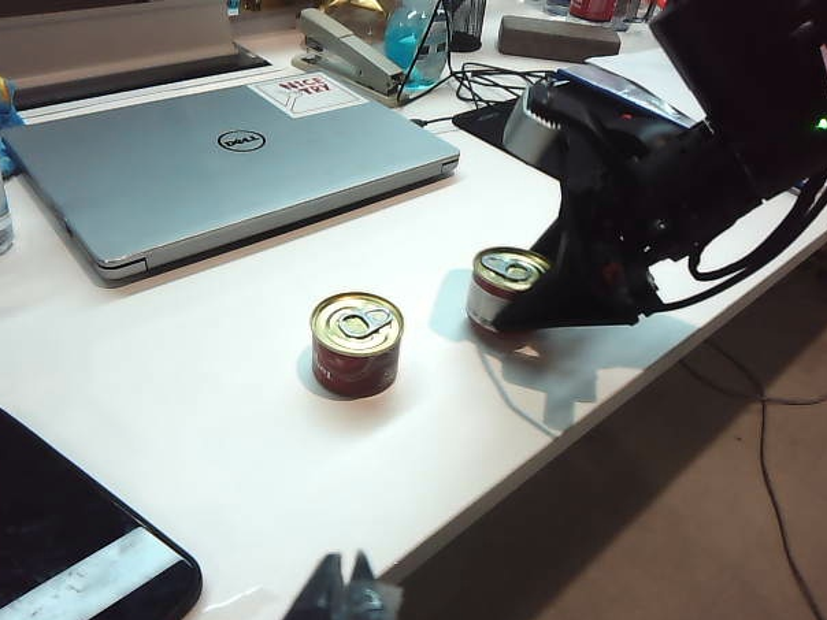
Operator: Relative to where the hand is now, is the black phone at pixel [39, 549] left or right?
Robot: left
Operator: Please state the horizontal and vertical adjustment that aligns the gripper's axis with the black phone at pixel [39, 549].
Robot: 5.9 inches to the left, 5.3 inches down
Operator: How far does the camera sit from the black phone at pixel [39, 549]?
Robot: approx. 10.6 inches
